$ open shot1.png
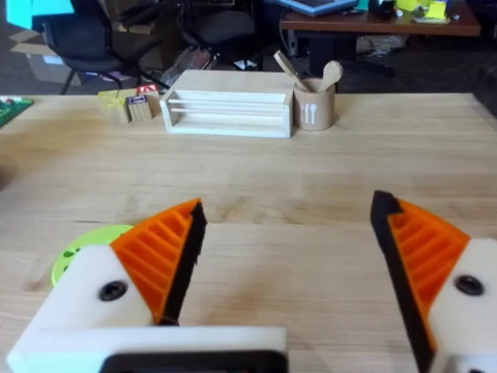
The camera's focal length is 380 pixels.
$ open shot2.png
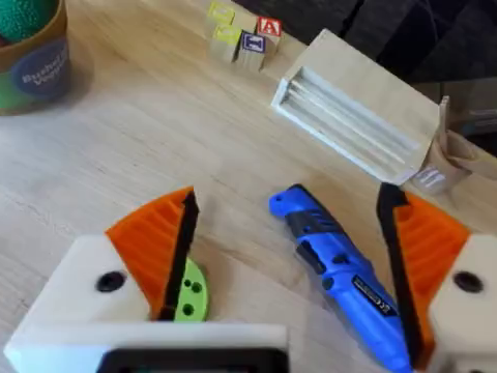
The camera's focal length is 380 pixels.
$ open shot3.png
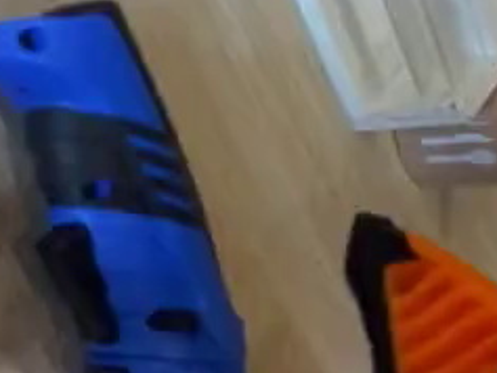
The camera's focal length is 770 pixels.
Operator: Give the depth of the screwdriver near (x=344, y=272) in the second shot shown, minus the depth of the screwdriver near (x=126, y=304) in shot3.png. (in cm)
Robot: 14.3 cm
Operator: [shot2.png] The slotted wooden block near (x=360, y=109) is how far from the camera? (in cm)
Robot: approx. 43.2 cm
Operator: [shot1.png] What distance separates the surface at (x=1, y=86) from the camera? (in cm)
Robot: approx. 301.2 cm
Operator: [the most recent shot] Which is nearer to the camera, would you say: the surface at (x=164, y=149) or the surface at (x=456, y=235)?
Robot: the surface at (x=164, y=149)
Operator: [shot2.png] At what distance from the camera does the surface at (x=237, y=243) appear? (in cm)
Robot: approx. 38.1 cm
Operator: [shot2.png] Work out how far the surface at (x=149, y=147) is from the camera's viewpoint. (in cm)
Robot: approx. 40.8 cm
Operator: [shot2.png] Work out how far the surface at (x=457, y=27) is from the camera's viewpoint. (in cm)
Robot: approx. 221.2 cm
